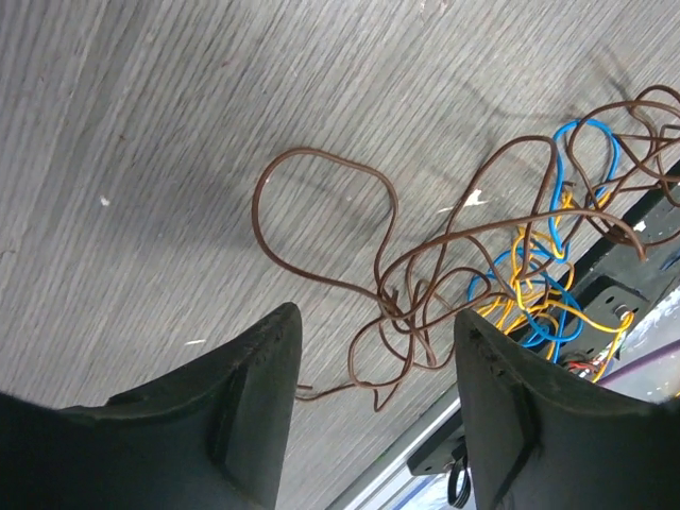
### depth from camera for the point at (455, 239)
In mm, please.
180

### Give me the depth of the point at (636, 191). In mm, please.
216

### Find the real distance, not the image one, between the point at (512, 424) and the point at (370, 469). In mm, please.
277

### I want to know how far the point at (259, 139) is from the camera. In mm, please.
138

### From where the camera is, is the point at (35, 101) the more distant one compared to the point at (370, 469)? Answer yes or no.
No.

### Check: the point at (82, 140) nearer than 200 mm to camera? Answer yes or no.
Yes.

### How distant is the point at (455, 239) from the point at (35, 101) (mm)?
138

### What depth would a depth sensor at the camera report for the point at (512, 424) (mm)?
79

